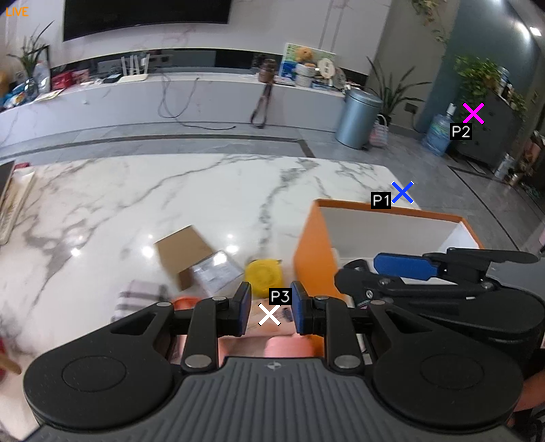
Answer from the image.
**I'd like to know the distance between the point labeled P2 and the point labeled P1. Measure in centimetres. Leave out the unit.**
237.2

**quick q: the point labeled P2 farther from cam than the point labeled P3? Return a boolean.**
true

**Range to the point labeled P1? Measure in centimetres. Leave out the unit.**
60.2

